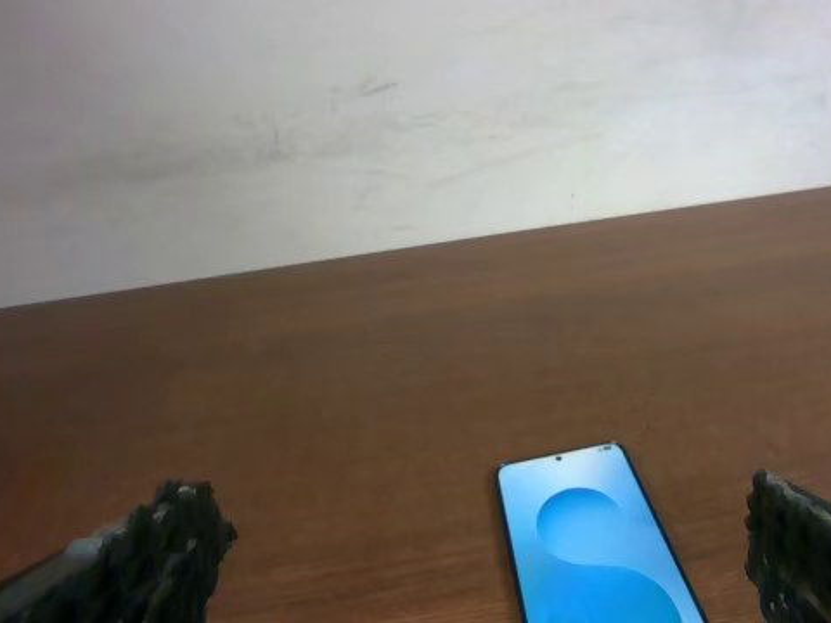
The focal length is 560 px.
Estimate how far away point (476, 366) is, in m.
0.419
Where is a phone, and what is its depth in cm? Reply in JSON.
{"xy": [594, 559], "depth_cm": 26.5}
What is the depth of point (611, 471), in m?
0.312
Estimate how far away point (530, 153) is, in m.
0.583
